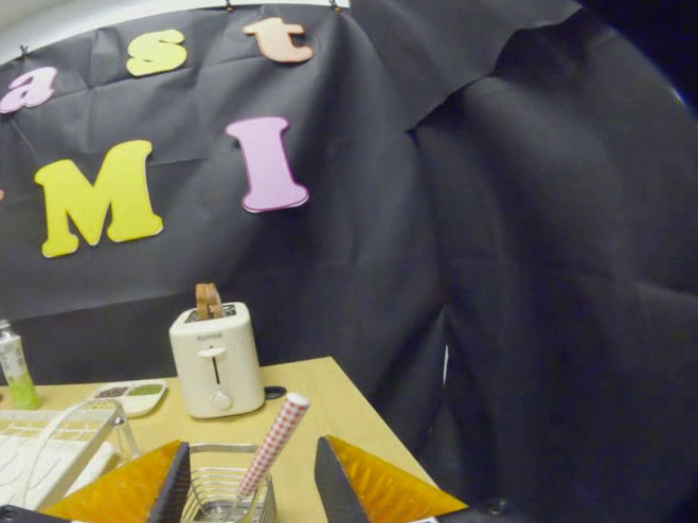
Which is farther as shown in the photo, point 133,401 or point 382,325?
point 382,325

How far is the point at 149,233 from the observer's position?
0.710 m

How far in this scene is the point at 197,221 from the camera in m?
0.751

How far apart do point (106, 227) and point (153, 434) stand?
58.9cm

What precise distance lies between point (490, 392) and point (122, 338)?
0.900 metres

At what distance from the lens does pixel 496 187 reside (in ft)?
2.103

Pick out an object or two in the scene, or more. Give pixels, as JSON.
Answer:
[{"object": "wire basket", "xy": [225, 522]}]

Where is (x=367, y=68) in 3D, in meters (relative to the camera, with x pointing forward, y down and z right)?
(0.905, -0.695, 0.111)

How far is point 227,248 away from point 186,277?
0.412 feet

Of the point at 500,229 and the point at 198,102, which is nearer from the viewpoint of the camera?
the point at 500,229

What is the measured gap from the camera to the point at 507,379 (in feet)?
2.123

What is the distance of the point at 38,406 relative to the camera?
38.9 cm

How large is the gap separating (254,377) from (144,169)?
647 mm

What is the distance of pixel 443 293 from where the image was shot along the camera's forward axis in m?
0.923

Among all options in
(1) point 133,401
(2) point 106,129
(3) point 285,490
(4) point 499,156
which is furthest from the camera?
(2) point 106,129

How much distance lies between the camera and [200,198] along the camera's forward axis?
75.8 centimetres

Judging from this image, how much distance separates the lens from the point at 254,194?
2.629 feet

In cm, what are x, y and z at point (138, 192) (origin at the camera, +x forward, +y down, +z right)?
(70.5, -21.6, -49.4)
